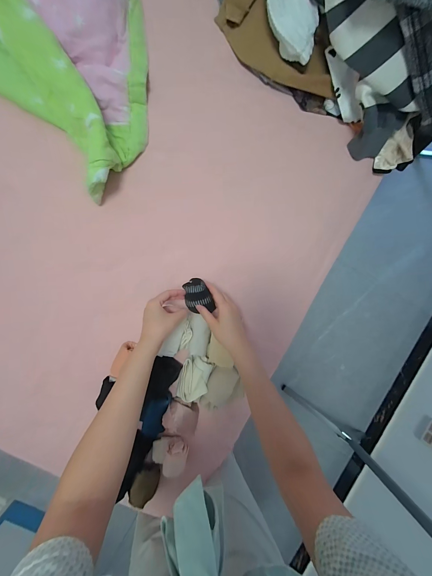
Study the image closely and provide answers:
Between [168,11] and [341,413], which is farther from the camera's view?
[341,413]

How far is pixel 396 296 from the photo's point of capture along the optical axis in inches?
46.43

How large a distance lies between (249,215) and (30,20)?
0.546m

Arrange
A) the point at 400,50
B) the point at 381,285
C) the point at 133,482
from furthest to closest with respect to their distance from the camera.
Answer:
the point at 381,285, the point at 133,482, the point at 400,50

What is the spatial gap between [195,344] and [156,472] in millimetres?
312

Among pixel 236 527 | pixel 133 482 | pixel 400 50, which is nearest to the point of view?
pixel 400 50

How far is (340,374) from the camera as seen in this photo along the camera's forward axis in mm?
1247

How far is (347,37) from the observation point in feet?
1.447

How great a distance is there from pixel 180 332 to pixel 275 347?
23.1 centimetres

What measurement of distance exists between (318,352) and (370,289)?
39.6 cm

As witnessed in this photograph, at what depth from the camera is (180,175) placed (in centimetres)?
56.1

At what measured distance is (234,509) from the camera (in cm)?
50.7

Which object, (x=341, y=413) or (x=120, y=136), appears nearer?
(x=120, y=136)

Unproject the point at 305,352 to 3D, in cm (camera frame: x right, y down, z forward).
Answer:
(43.1, 31.3, 119.1)

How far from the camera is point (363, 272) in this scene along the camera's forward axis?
117.6 centimetres

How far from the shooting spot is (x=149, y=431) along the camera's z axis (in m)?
0.557

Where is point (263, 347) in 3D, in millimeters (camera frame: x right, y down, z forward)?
(115, 142, 590)

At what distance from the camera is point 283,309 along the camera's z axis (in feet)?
1.955

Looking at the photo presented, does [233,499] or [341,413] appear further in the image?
[341,413]

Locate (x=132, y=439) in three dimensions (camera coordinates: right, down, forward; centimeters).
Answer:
(-12.0, 21.6, 35.1)

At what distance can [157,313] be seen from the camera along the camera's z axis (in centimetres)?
43.8

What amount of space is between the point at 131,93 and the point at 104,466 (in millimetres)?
671

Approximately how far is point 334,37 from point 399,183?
112.4cm
